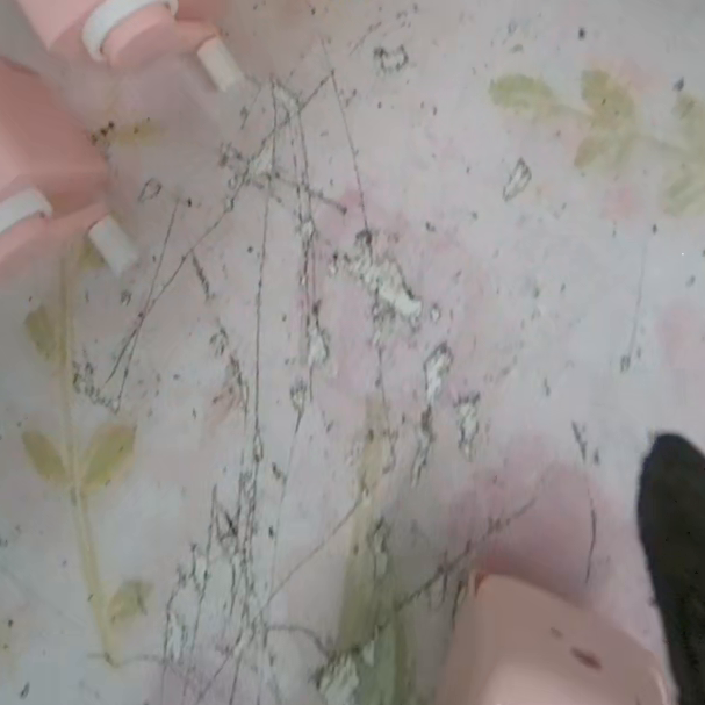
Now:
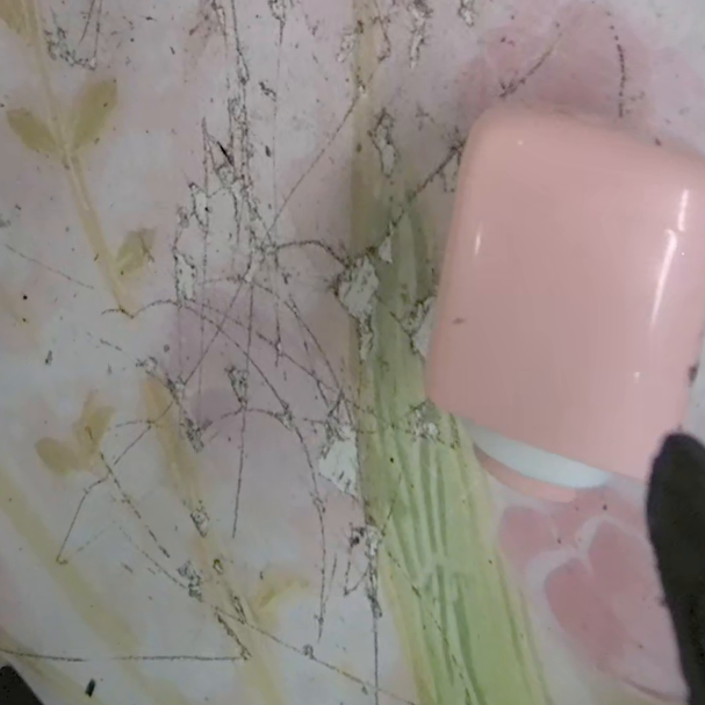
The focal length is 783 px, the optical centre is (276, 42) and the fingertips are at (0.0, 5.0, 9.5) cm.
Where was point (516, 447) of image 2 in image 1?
out of view
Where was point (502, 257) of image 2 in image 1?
out of view
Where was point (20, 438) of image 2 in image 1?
out of view
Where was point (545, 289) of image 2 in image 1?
out of view
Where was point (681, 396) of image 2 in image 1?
out of view
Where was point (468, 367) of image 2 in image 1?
out of view
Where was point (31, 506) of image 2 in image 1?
out of view
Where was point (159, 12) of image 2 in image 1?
[187, 373]
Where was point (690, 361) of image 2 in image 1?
out of view
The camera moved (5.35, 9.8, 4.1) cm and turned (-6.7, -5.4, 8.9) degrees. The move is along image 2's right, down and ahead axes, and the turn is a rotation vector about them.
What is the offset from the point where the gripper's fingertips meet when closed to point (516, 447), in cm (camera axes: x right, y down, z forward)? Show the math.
In image 1: out of view, so can't triangulate
Depth ≈ 16.7 cm
Right of the camera ≈ 5.1 cm
Down from the camera ≈ 8.1 cm
From the fingertips = (right, down, depth) − fingertips = (5.1, 8.1, 16.7) − (0.0, 5.0, 9.5) = (5.1, 3.1, 7.2) cm
Would closing now pinch that exact spot? no
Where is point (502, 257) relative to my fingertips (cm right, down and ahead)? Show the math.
In image 1: out of view, so can't triangulate
Depth ≈ 16.4 cm
Right of the camera ≈ 4.7 cm
Down from the camera ≈ 4.2 cm
From the fingertips = (right, down, depth) − fingertips = (4.7, 4.2, 16.4) − (0.0, 5.0, 9.5) = (4.7, -0.8, 6.9) cm
Would closing now pinch that exact spot? no
